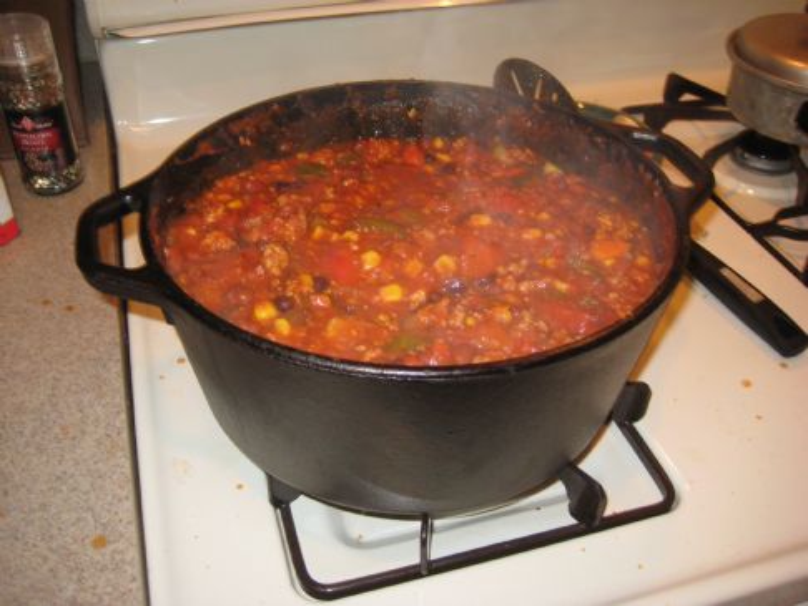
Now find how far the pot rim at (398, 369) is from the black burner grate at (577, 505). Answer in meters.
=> Somewhere around 0.204 meters.
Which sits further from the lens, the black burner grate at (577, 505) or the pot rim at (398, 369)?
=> The black burner grate is the more distant one.
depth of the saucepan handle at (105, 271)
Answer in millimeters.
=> I'd say 615 millimeters.
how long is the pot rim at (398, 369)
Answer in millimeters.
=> Somewhere around 274 millimeters.
